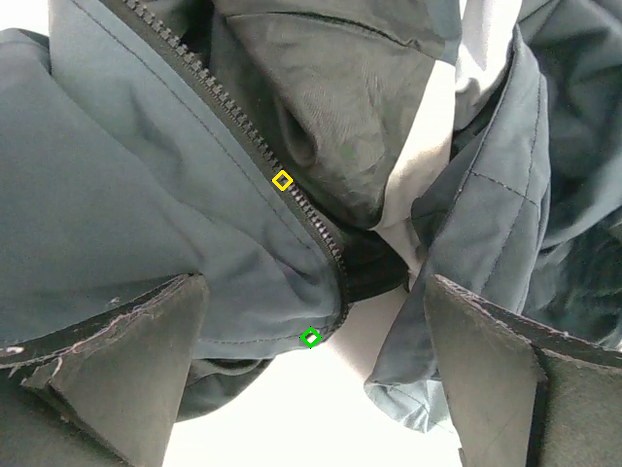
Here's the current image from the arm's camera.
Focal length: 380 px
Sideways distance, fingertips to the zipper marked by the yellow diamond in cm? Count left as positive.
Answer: +1
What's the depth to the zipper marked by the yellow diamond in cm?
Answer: 13
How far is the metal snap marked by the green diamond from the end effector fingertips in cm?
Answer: 4
